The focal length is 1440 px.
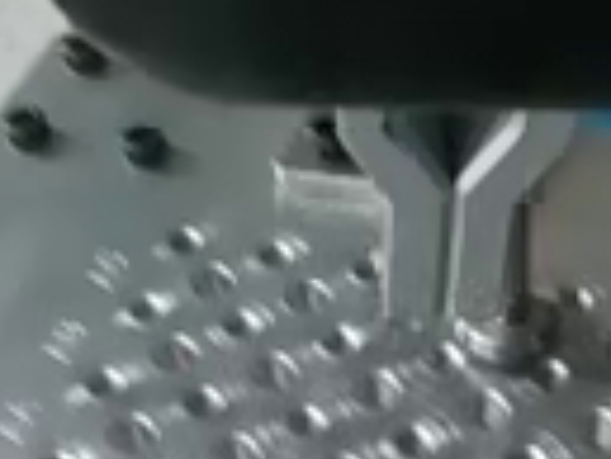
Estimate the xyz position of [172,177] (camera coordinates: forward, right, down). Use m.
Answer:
(0.314, -0.029, -0.011)

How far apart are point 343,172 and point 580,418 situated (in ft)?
0.251

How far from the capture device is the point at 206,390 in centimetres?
26.8

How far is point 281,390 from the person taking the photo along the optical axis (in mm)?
266

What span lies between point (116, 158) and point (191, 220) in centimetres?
2.9

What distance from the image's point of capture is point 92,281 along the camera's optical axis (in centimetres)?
29.3

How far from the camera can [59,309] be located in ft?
0.945

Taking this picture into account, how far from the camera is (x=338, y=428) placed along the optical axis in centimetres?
25.8

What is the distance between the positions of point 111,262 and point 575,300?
9.4 cm

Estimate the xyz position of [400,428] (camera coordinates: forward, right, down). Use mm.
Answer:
(256, 17, 35)

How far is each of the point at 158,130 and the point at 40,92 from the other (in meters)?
0.039

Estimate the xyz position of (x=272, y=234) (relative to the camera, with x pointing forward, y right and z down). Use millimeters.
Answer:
(297, -7, 1)

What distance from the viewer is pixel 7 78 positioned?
5.061 ft

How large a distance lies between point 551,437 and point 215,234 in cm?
8.6

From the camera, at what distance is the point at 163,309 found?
0.285m

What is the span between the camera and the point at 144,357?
27.6 centimetres

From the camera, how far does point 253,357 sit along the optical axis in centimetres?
27.2
